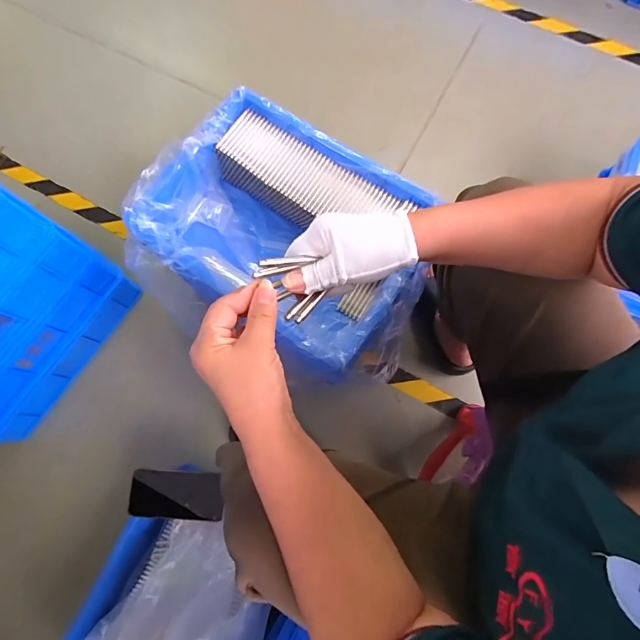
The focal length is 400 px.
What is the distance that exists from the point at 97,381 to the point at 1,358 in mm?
234

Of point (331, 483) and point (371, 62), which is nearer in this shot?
point (331, 483)

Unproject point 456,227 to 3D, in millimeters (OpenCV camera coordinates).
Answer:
(116, -79, 338)

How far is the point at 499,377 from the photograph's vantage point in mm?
480

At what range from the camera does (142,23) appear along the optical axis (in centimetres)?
125.1

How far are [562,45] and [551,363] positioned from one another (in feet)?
3.315

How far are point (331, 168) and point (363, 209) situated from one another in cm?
8.8

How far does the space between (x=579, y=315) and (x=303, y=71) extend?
4.110 feet

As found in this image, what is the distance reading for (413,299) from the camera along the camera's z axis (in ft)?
1.962

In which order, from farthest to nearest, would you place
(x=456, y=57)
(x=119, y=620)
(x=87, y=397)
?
(x=456, y=57) > (x=87, y=397) > (x=119, y=620)

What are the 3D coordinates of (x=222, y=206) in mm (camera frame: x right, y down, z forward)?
(-177, -205, 718)

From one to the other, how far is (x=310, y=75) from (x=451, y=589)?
1.434 metres

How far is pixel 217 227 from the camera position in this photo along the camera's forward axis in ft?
2.327

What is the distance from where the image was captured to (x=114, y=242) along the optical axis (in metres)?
0.931

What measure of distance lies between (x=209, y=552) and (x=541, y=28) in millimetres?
1404

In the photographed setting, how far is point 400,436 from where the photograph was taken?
0.813 metres

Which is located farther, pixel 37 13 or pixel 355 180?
pixel 37 13

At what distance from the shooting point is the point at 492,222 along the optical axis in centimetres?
34.3

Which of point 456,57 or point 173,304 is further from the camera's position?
point 456,57

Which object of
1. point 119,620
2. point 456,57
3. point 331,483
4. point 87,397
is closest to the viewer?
point 331,483

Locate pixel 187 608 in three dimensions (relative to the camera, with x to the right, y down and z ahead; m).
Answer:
(-0.203, 0.442, 0.609)

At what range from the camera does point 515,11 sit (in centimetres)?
106.1

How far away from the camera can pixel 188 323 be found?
0.678m
